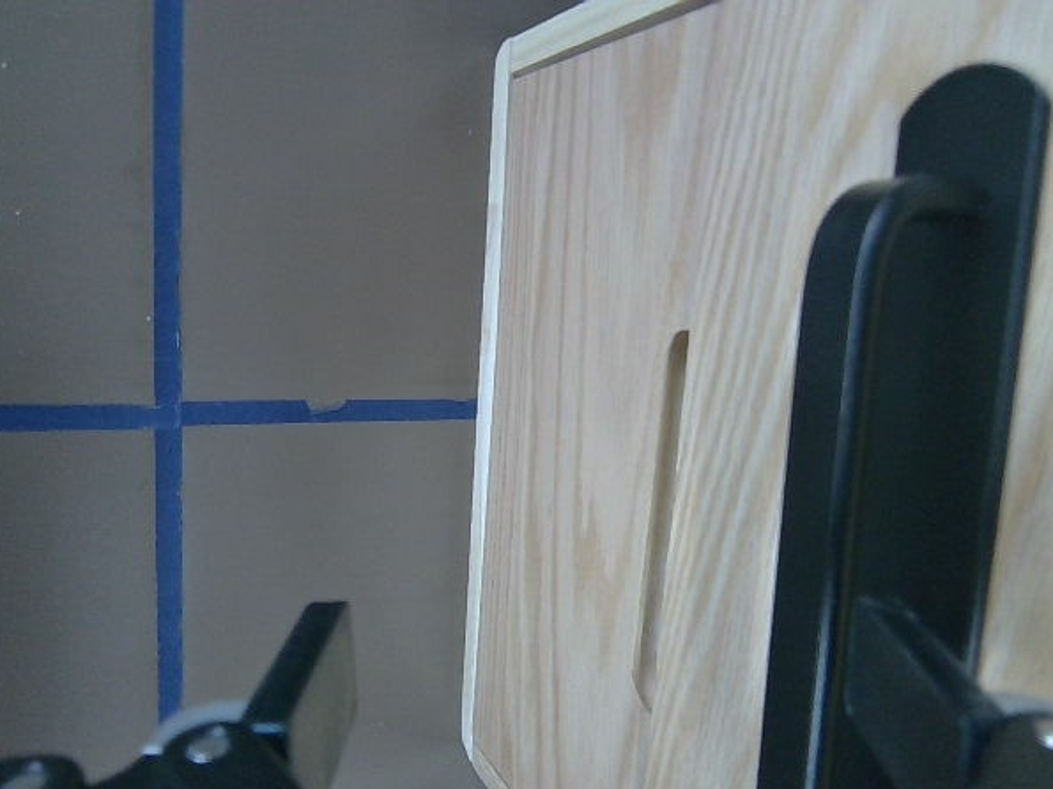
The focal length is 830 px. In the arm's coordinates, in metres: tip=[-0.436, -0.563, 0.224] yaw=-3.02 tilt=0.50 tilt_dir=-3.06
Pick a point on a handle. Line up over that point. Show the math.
Handle: at (880, 444)
Going straight down, the gripper lands at: (329, 413)
Offset right in the picture: about 0.037 m
Offset up in the picture: about 0.037 m, ignoring height (the point only appears below the landing spot because of the viewpoint)
Picture right, in the arm's axes = (cos(yaw), sin(yaw)) = (cos(-3.02), sin(-3.02)) = (-0.993, -0.121)
Picture up, in the arm's axes = (-sin(yaw), cos(yaw)) = (0.121, -0.993)
Move = offset right * picture right + offset up * picture up = 0.037 * (-0.993, -0.121) + 0.037 * (0.121, -0.993) = (-0.032, -0.041) m
New position = tip + move = (-0.436, -0.563) + (-0.032, -0.041) = (-0.468, -0.604) m
Distance to move = sqrt((-0.032)^2 + (-0.041)^2) = 0.052 m
Lined up already (within 0.02 m)? 0.052 >= 0.02, so no
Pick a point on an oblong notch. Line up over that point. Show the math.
Oblong notch: at (659, 515)
Going straight down, the gripper lands at: (329, 413)
Offset right in the picture: about 0.063 m
Offset up in the picture: about -0.011 m
Picture right, in the arm's axes = (cos(yaw), sin(yaw)) = (cos(-3.02), sin(-3.02)) = (-0.993, -0.121)
Picture up, in the arm's axes = (-sin(yaw), cos(yaw)) = (0.121, -0.993)
Move = offset right * picture right + offset up * picture up = 0.063 * (-0.993, -0.121) + (-0.011) * (0.121, -0.993) = (-0.064, 0.003) m
New position = tip + move = (-0.436, -0.563) + (-0.064, 0.003) = (-0.500, -0.560) m
Distance to move = sqrt((-0.064)^2 + 0.003^2) = 0.064 m
Lined up already (within 0.02 m)? 0.064 >= 0.02, so no
